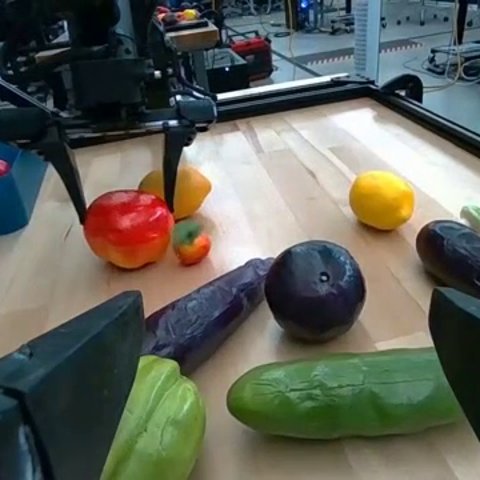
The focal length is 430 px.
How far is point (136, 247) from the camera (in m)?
0.373
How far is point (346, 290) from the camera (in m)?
0.279
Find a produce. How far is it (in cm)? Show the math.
Position in the image: (314, 282)
Edges: (295, 245), (337, 336)
Size in the image = √((337 - 295)² + (336 - 245)²) = 100 px
True size ≈ 6.7 cm
Depth = focal length × true size / size in the image = 430 × 6.7 / 100 = 28.8 cm
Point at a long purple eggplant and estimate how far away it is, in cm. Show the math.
Position in the image: (192, 324)
Edges: (195, 291), (231, 334)
Size in the image = √((231 - 195)² + (334 - 291)²) = 56 px
True size ≈ 3.9 cm
Depth = focal length × true size / size in the image = 430 × 3.9 / 56 = 29.9 cm
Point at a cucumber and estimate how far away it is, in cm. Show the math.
Position in the image: (376, 394)
Edges: (340, 353), (346, 436)
Size in the image = √((346 - 340)² + (436 - 353)²) = 83 px
True size ≈ 4.2 cm
Depth = focal length × true size / size in the image = 430 × 4.2 / 83 = 21.8 cm
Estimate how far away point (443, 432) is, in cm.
23.0
